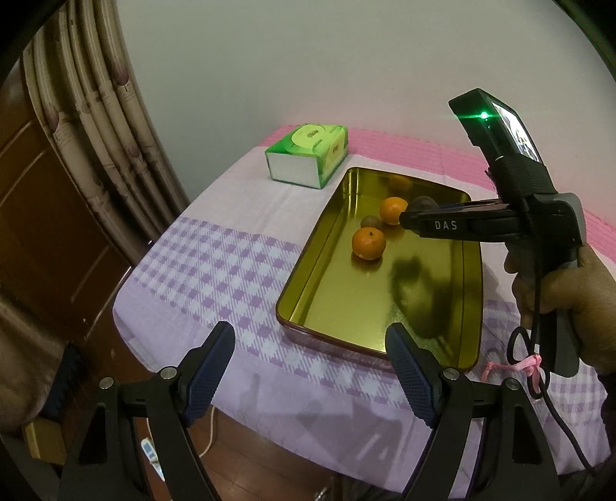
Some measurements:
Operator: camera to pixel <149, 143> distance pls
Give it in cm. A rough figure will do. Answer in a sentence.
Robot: Pixel <149, 143> sits 77 centimeters from the camera.
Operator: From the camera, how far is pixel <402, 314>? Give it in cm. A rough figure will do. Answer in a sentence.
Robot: From the viewpoint of this photo, pixel <402, 314> is 23 centimeters away.
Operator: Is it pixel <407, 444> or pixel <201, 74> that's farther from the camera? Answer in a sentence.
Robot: Measured from the camera, the farther of pixel <407, 444> and pixel <201, 74> is pixel <201, 74>.
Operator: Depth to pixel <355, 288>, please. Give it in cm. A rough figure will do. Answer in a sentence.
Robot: Pixel <355, 288> is at a depth of 25 centimeters.
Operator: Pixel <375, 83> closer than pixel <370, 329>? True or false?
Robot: False
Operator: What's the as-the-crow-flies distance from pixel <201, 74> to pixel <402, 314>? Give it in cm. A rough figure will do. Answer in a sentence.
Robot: As the crow flies, pixel <201, 74> to pixel <402, 314> is 81 centimeters.
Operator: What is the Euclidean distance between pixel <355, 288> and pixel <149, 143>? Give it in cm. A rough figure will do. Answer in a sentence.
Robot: Taking depth into account, pixel <355, 288> and pixel <149, 143> are 106 centimeters apart.
